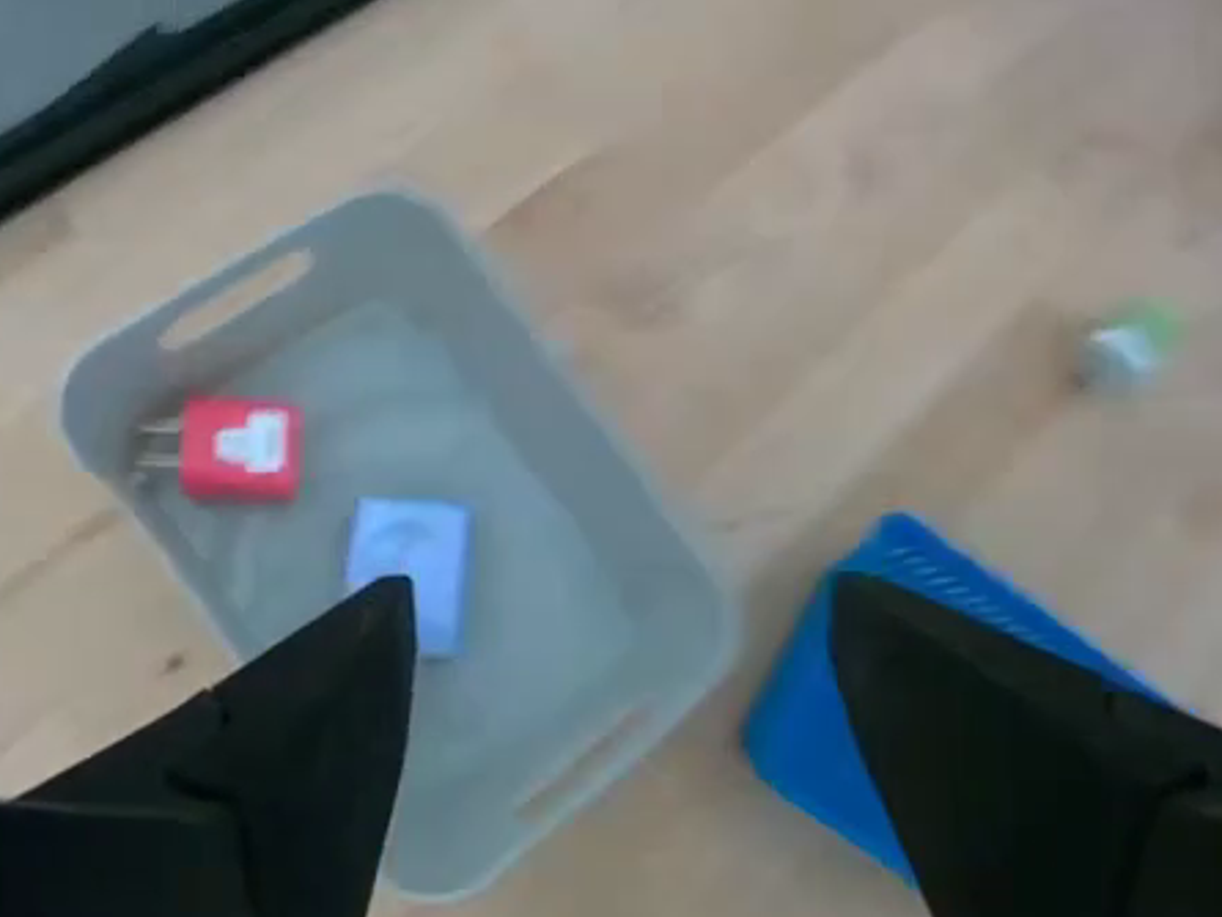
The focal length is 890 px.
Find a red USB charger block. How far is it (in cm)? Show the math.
Pixel: (234, 462)
Edges: (218, 399), (218, 498)
Size in the image = 498 − 399 = 99 px
Physical size ≈ 3.4 cm
Depth = focal length × physical size ÷ size in the image = 890 × 3.4 ÷ 99 = 30.6 cm
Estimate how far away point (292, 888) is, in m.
0.068
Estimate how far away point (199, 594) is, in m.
0.273
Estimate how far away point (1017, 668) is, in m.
0.077
